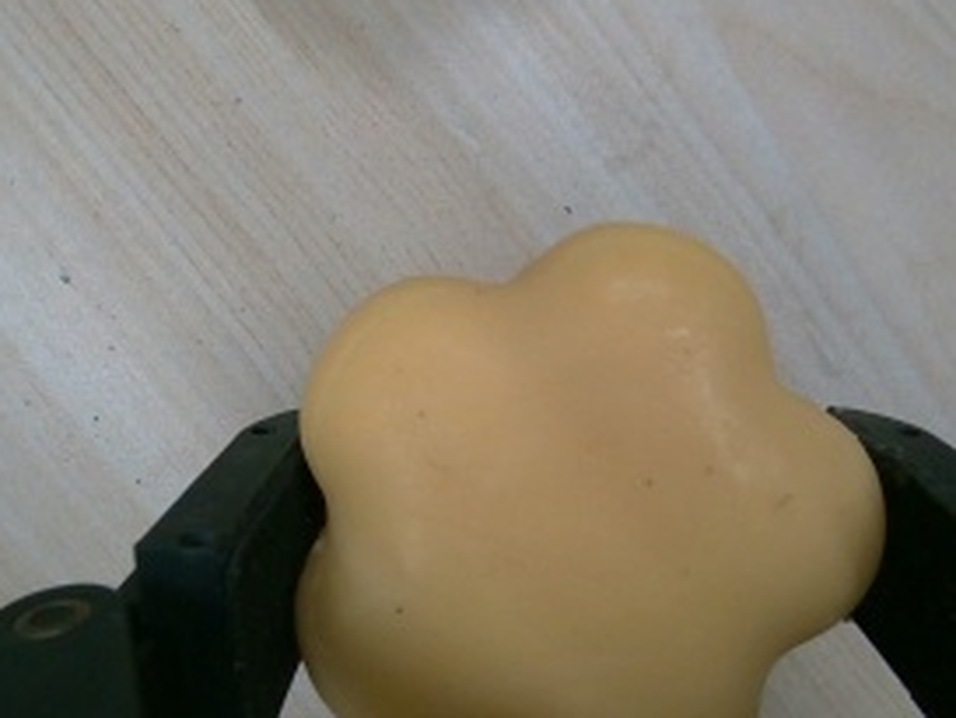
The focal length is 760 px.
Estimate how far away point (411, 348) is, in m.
0.075
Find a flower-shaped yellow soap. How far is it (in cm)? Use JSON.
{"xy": [604, 534], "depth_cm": 7.2}
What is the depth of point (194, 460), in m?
0.129
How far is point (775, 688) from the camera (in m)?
0.135
